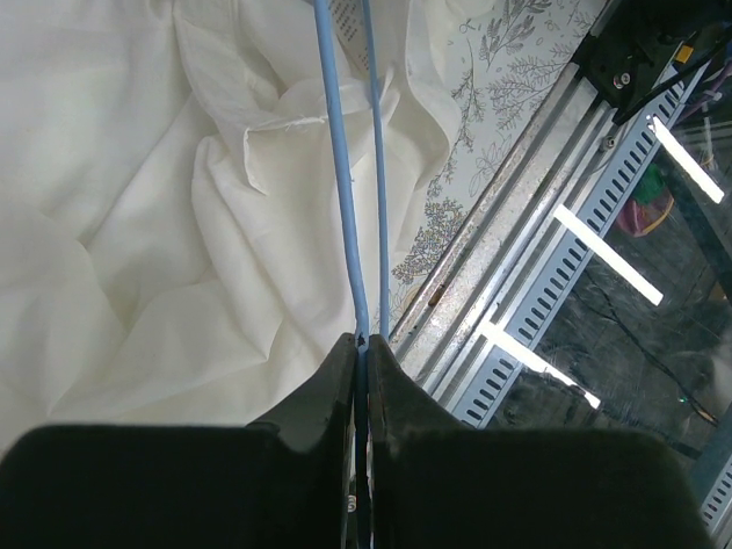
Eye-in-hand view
which is deeper the spot at pixel [697, 15] or the spot at pixel [246, 290] the spot at pixel [697, 15]
Relative to the camera, is the spot at pixel [389, 56] farther off than the spot at pixel [461, 534]? yes
How much distance lies between the spot at pixel [183, 410] and the spot at pixel [389, 56], point to point? 222 mm
Give me the depth of the spot at pixel [542, 88]. 386 mm
Is the spot at pixel [183, 410] further back in the scene than the spot at pixel [169, 188]? no
Estimate, in the real 3D scene, the distance from the spot at pixel [697, 15] to the spot at pixel [461, 534]. 486 mm
